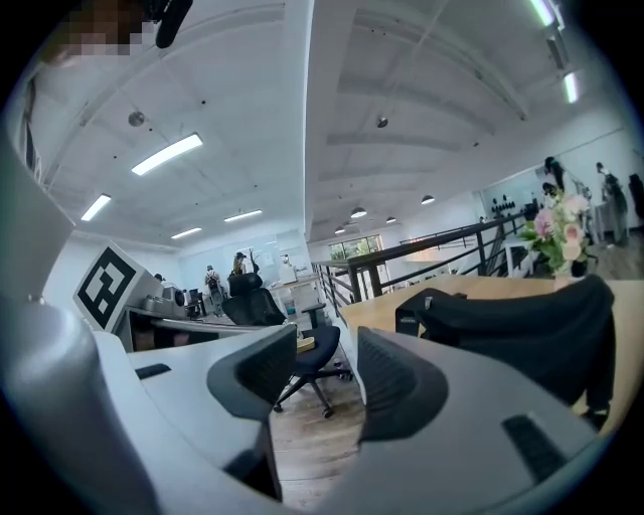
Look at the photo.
closer one? pixel (209,237) / pixel (333,363)
pixel (333,363)
please estimate depth for pixel (255,159)
Give it in m.
2.9
Roughly how far is pixel (267,120) from pixel (209,237) in the actual scene in m?
4.0
distance from camera to pixel (267,120) in m?
2.0
Distance of pixel (220,211) from the lens in m?
4.4
